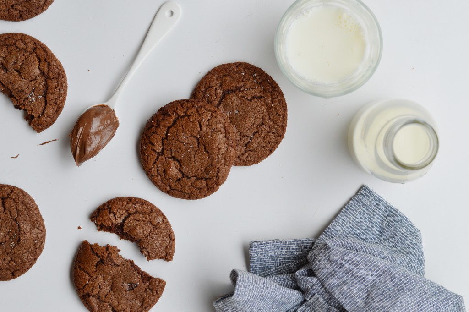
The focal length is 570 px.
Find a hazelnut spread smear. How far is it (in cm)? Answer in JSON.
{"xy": [93, 132], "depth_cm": 44.8}
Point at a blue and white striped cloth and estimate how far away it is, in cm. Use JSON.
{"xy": [343, 268], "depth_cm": 44.7}
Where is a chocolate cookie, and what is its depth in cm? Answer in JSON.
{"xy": [248, 108], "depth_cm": 45.9}
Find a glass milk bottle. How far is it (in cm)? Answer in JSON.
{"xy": [393, 139], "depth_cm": 41.4}
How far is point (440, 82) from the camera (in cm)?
47.3
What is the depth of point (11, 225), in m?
0.456
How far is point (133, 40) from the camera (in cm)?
46.4
